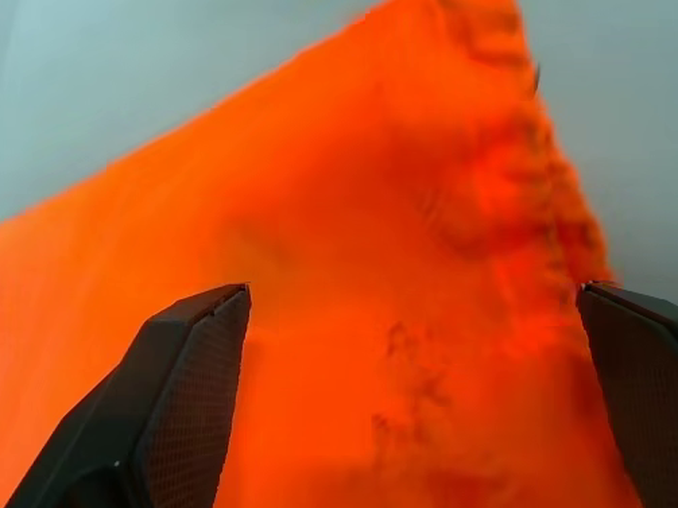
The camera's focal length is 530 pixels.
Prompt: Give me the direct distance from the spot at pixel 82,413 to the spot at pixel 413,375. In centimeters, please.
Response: ~6.2 centimetres

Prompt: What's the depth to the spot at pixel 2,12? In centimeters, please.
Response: ~22.9 centimetres

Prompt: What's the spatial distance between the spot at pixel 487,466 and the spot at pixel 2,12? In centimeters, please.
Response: ~25.7 centimetres

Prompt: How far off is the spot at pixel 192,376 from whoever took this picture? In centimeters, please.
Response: ~7.3 centimetres

